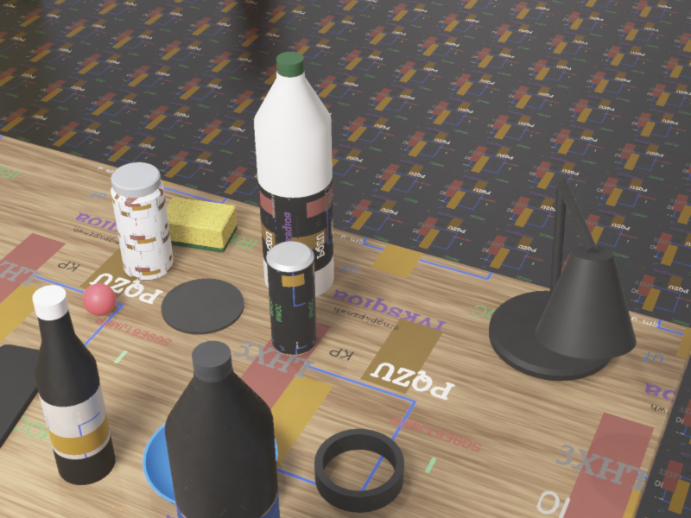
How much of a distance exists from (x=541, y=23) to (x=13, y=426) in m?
2.94

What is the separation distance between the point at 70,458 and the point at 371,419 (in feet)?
1.06

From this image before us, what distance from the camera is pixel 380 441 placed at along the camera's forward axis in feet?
3.84

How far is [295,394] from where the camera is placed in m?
1.25

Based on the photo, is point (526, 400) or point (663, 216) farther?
point (663, 216)

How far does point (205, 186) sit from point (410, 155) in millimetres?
585

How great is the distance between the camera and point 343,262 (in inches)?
56.79

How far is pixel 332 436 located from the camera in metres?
1.17

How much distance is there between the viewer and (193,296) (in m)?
1.38

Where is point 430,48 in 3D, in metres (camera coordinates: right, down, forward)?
(0.279, -0.689, 3.656)

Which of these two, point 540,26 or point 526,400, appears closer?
point 526,400

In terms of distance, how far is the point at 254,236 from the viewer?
1.49 metres

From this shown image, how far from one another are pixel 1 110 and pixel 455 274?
7.605 feet

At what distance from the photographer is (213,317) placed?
1.35 m

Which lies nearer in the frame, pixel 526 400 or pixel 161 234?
pixel 526 400

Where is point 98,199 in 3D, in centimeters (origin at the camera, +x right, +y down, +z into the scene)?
(-34.4, -8.2, 155.6)

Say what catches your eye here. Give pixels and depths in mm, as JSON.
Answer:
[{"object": "can", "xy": [292, 298], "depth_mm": 1245}, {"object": "sponge", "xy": [201, 224], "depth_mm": 1446}]

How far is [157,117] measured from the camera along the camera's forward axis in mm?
3326
